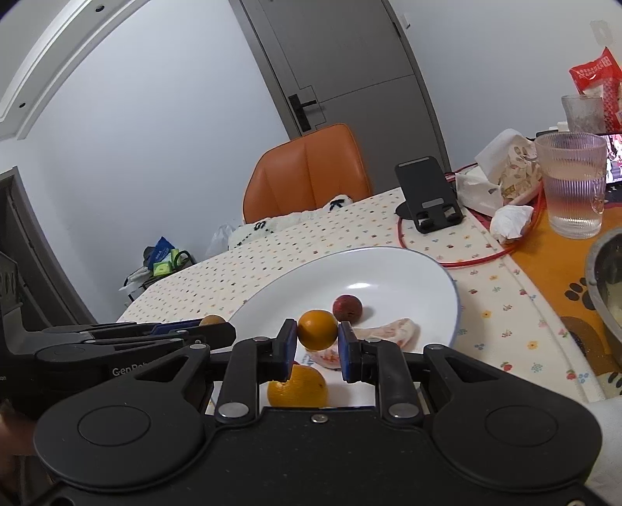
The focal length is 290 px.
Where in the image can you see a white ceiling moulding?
[66,58]

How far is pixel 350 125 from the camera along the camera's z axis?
5.250ft

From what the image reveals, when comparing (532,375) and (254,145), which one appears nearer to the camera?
(532,375)

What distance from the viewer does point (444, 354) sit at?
0.278 ft

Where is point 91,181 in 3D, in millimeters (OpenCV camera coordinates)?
(-1851, -609, 1755)

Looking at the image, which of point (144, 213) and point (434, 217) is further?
point (144, 213)

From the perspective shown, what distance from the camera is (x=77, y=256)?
206.7cm

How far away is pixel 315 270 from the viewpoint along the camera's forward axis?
30.7cm

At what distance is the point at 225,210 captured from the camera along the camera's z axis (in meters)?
1.866

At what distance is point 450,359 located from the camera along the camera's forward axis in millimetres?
82

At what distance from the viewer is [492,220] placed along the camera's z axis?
0.892ft

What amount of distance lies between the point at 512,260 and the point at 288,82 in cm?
166.1

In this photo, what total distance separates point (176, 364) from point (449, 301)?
0.559 feet

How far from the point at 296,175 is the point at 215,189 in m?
1.106

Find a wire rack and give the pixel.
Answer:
[163,261]

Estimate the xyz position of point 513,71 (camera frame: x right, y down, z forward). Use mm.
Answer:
(620, -596, 629)

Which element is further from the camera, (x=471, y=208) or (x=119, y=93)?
(x=119, y=93)

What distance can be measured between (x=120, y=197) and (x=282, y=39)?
162.0 centimetres

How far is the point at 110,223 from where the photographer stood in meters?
1.913
